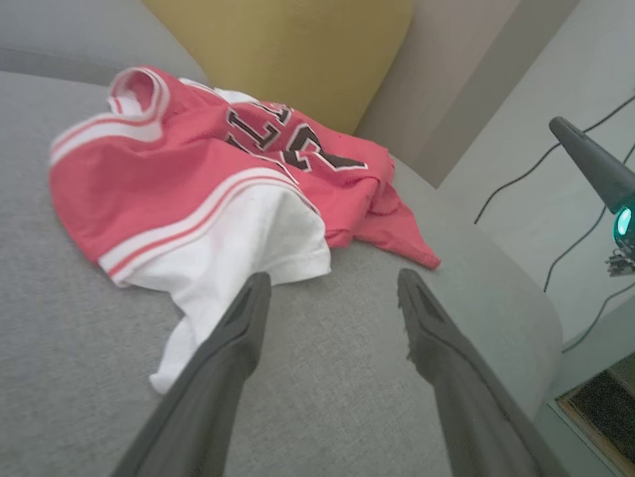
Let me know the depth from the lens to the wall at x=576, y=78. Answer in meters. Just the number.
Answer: 0.709
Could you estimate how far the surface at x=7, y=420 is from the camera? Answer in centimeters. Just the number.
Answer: 10.8
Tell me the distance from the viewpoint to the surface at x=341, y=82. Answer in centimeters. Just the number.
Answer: 65.1
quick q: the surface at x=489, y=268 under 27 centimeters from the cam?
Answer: no
